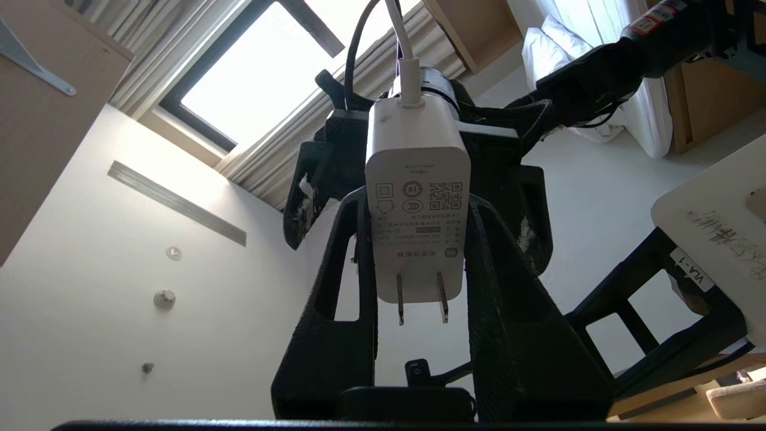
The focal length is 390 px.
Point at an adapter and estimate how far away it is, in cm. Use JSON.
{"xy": [419, 162], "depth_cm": 10.8}
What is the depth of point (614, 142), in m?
1.966
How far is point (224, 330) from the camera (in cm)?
194.0
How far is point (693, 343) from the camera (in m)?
0.287
